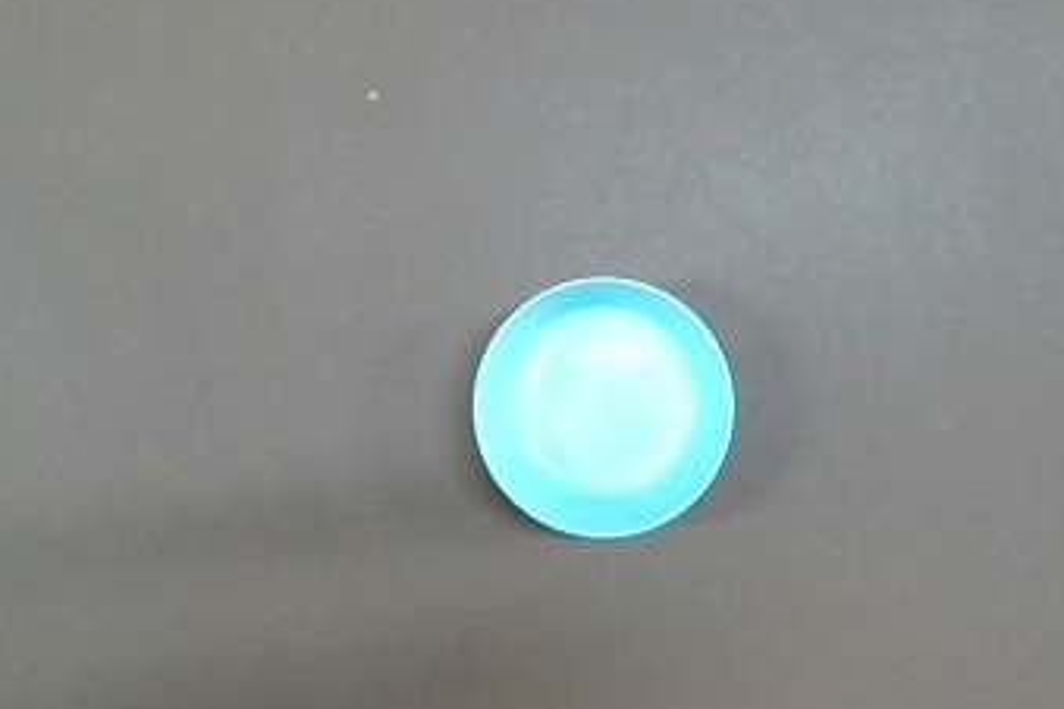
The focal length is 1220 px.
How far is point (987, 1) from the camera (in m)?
0.569
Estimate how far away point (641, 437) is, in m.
0.601
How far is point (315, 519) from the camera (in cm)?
61.0
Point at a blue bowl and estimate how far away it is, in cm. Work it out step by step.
Position in the image: (601, 393)
Edges: (604, 277), (604, 538)
Size in the image = 538 − 277 = 261 px
Actual size ≈ 12.4 cm
Depth = focal length × actual size ÷ size in the image = 1220 × 12.4 ÷ 261 = 58.0 cm
